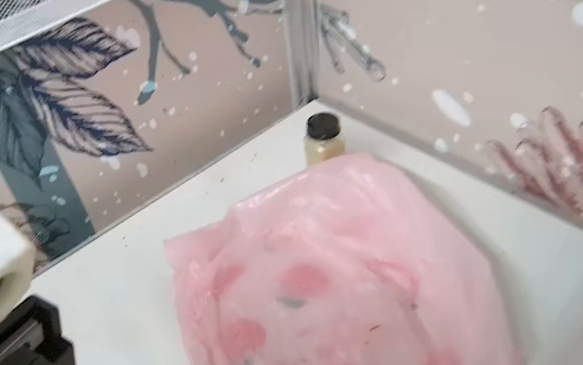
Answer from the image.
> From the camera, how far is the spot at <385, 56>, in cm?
80.5cm
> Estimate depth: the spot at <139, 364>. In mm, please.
544mm
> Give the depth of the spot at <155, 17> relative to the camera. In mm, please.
696mm
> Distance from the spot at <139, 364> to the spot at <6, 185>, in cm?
31.7cm
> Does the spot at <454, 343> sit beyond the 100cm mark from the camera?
no
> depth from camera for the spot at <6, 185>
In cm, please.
63.4cm
